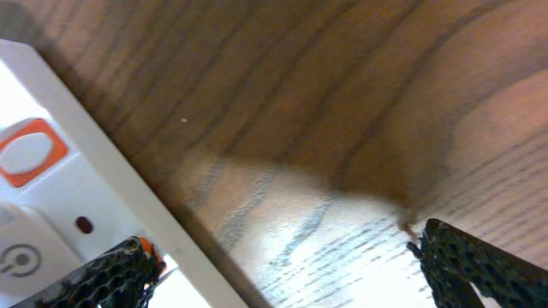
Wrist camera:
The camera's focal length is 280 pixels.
Q1. The spot at column 242, row 235: less than 5 centimetres from camera? Return a boolean.
A1. False

Q2. Estimate how far from the lens the spot at column 37, row 19 is. A rough figure will do.
A2. Maybe 11 centimetres.

Q3. Check whether the distance from the camera to the spot at column 134, row 167 is below 7 centimetres. Return a boolean.
A3. False

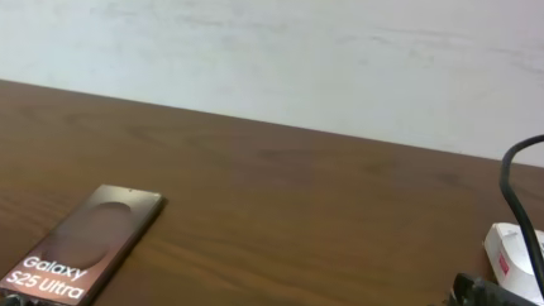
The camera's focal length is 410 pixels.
Q4. The spot at column 492, row 158: less than 30 centimetres from camera? Return a boolean.
A4. False

Q5. Estimate how far from the lens the spot at column 294, row 234 is. A rough figure will do.
A5. Maybe 40 centimetres.

Q6. Check whether the distance from the camera to the spot at column 142, row 129 is below 120 centimetres. Return a boolean.
A6. True

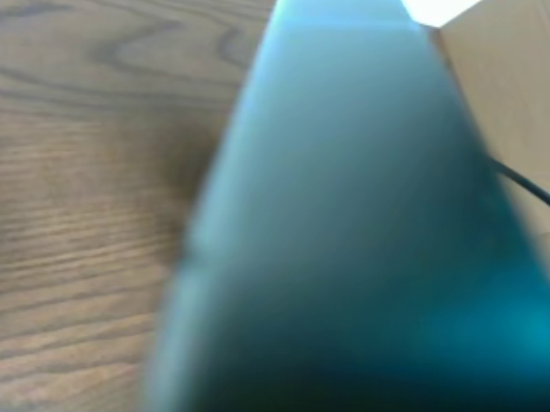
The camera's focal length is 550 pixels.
Q7. The spot at column 486, row 7: less than 60 centimetres from camera? Return a boolean.
A7. False

Q8. Estimate how far from the lens the spot at column 95, row 170 is. A rough figure will do.
A8. Maybe 42 centimetres.

Q9. Check whether the distance from the camera to the spot at column 24, row 88 is below 60 centimetres. Return a boolean.
A9. True

